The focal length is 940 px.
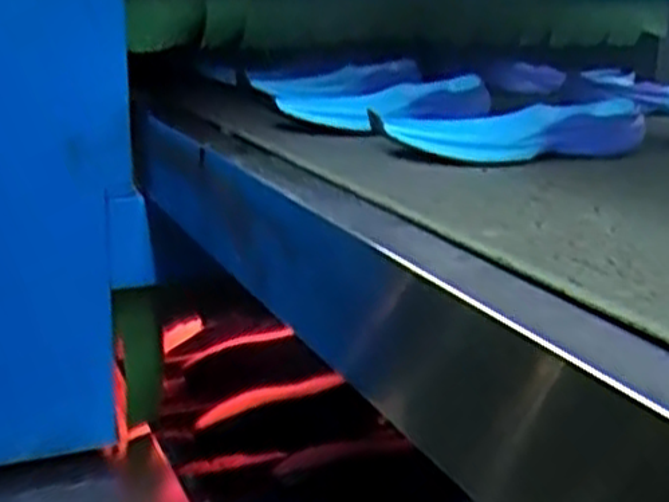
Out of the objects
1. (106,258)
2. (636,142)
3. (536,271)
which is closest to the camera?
(536,271)

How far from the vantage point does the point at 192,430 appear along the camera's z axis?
114.7cm

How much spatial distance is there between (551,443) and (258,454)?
0.40m

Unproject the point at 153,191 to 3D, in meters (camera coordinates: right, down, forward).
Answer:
(-0.188, -0.062, 0.985)

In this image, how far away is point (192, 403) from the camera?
1.19m

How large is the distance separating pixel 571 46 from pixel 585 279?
0.89m

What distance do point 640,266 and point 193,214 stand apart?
16.29 inches

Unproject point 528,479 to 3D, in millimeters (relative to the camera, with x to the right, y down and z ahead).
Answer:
(268, 316, 1285)

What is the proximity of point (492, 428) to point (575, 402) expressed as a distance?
0.12m

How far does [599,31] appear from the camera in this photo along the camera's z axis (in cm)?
128.8

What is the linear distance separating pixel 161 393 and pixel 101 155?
36.2cm

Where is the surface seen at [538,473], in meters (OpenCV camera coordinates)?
(0.281, 0.306, 1.282)

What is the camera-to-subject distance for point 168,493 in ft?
3.53

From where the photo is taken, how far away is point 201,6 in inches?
40.63

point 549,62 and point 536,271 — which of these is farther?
point 549,62

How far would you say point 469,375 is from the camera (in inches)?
46.49

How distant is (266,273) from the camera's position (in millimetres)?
717

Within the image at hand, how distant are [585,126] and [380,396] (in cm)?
48.1

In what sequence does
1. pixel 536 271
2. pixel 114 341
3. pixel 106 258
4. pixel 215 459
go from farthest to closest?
pixel 215 459
pixel 114 341
pixel 106 258
pixel 536 271

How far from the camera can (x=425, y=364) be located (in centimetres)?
115.6

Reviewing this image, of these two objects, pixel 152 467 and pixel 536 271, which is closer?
pixel 536 271

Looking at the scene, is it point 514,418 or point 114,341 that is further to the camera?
point 514,418

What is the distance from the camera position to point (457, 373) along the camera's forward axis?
3.869 ft
